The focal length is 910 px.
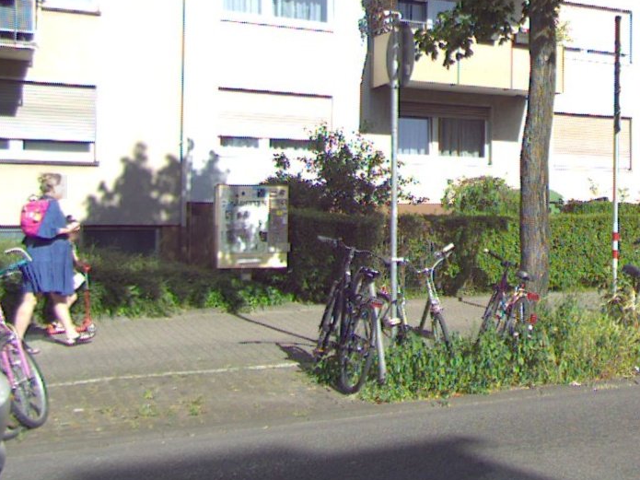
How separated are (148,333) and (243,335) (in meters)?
0.93

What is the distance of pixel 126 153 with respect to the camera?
18.6 metres

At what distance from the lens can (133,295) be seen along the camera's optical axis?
37.6 ft

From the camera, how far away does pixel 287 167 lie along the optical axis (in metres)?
16.1

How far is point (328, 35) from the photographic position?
65.2 ft

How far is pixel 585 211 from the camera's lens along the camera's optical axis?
13.4 meters

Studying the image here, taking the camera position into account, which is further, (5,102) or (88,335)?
(5,102)

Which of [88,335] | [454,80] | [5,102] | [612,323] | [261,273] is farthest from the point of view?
[454,80]

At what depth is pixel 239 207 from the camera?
471 inches

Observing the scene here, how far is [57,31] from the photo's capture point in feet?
59.3

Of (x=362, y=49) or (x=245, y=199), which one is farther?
(x=362, y=49)

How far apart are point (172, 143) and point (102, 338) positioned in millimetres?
9948

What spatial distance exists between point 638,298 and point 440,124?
42.3 feet

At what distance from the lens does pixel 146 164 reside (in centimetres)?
1875

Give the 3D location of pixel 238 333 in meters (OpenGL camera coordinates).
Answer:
(-0.79, -0.90, -9.58)

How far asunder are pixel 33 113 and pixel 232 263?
688 cm

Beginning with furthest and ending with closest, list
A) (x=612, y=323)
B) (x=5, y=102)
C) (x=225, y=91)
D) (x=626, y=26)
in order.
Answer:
(x=626, y=26)
(x=225, y=91)
(x=5, y=102)
(x=612, y=323)

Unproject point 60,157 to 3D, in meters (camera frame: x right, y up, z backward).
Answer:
(-4.78, 1.53, -18.23)

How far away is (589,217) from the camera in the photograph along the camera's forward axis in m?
13.5

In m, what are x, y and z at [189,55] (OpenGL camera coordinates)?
(-2.56, 3.59, -18.85)

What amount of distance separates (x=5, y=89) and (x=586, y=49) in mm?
13342

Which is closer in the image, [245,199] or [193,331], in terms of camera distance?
[193,331]

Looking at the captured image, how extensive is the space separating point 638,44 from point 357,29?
26.1 ft
